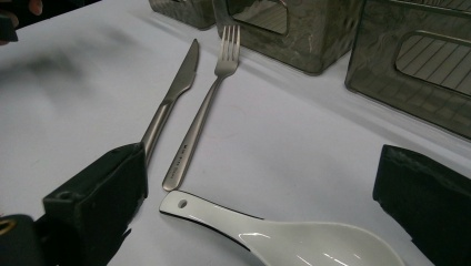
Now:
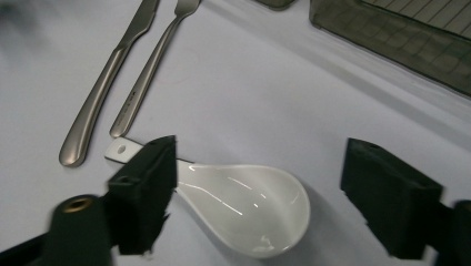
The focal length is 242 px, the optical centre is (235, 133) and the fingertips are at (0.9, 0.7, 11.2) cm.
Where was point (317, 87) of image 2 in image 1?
[365, 145]
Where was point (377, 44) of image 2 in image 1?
[413, 108]
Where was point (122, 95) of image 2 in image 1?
[172, 148]
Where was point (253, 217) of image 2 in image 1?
out of view
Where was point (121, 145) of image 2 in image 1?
[181, 199]
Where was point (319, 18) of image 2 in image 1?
[353, 83]
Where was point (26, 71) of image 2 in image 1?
[70, 118]
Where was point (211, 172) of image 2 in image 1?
[284, 230]
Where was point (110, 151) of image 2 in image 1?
[166, 205]
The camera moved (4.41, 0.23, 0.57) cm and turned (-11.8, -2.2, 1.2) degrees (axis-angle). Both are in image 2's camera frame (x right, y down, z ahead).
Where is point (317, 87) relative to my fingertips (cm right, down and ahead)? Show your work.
Same point in image 1: (365, 145)
Lens distortion: small
Without the rotation = (365, 145) rotated by (11.8, 2.2, -1.2) degrees = (379, 92)
Disparity in x = 379 - 317 = 62 px
Pixels from centre = 379 - 235 = 144 px
Depth = (focal length * move right - pixels from centre * move ahead) / disparity = (242 * 4.41 - 144 * 0.57) / 62 = (1067.22 - 82.08) / 62 = 985.14 / 62 = 15.9 cm
Right of the camera = (x - centre x) * depth / focal length = (317 - 235) * 15.9 / 242 = 5.4 cm
Down from the camera = (y - centre y) * depth / focal length = (87 - 133) * 15.9 / 242 = -3.0 cm
From the fingertips = (right, down, depth) - fingertips = (5.4, -3.0, 15.9) - (0.9, 0.7, 11.2) = (4.5, -3.7, 4.7) cm
Between the fingers? no
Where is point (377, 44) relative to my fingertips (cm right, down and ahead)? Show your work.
Same point in image 1: (413, 108)
Lens distortion: small
Without the rotation = (413, 108) rotated by (11.8, 2.2, -1.2) degrees = (435, 50)
Disparity in x = 435 - 377 = 58 px
Pixels from centre = 435 - 235 = 200 px
Depth = (focal length * move right - pixels from centre * move ahead) / disparity = (242 * 4.41 - 200 * 0.57) / 58 = (1067.22 - 114) / 58 = 953.22 / 58 = 16.4 cm
Right of the camera = (x - centre x) * depth / focal length = (377 - 235) * 16.4 / 242 = 9.6 cm
Down from the camera = (y - centre y) * depth / focal length = (44 - 133) * 16.4 / 242 = -6.0 cm
From the fingertips = (right, down, depth) - fingertips = (9.6, -6.0, 16.4) - (0.9, 0.7, 11.2) = (8.7, -6.7, 5.2) cm
Between the fingers? no
